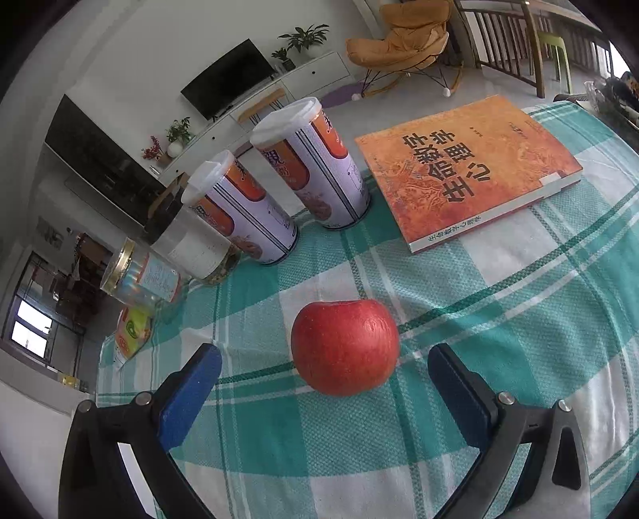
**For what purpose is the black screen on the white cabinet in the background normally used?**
It is normally used for watching television programmes and videos.

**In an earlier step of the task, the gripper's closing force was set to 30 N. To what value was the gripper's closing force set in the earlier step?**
30 N

**Which lies at the greater depth: the red apple at [345, 347] or pixel [464, 304]?**
pixel [464, 304]

**Which has the larger distance to the camera, the gold-lidded jar at [140, 275] or the orange book at [467, 168]?**
the gold-lidded jar

**Between pixel [114, 260] and pixel [234, 146], which is nearer the lens?**
pixel [114, 260]

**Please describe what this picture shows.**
The picture shows a gripper over a table with a checked cloth, on which there are a piece of fruit, a book and several containers, with a living room in the background.

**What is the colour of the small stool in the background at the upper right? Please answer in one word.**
Green

